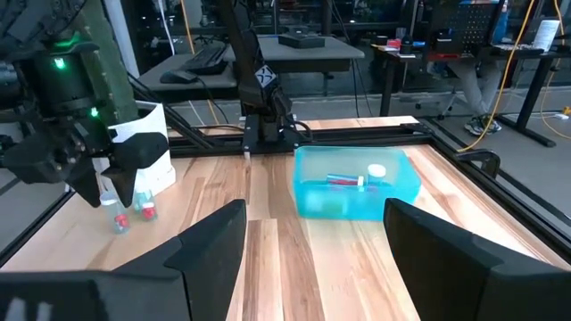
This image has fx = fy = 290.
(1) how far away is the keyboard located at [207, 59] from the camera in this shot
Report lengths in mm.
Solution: Roughly 1117 millimetres from the viewpoint.
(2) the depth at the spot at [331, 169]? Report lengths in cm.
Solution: Approximately 49.9 centimetres.
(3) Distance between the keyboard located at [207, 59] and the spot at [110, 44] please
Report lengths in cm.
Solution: 73.9 centimetres or so.
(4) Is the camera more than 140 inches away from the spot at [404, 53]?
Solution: no
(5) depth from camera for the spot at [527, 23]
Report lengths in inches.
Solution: The spot at [527, 23] sits about 86.3 inches away.
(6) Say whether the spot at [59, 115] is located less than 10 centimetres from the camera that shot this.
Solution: no
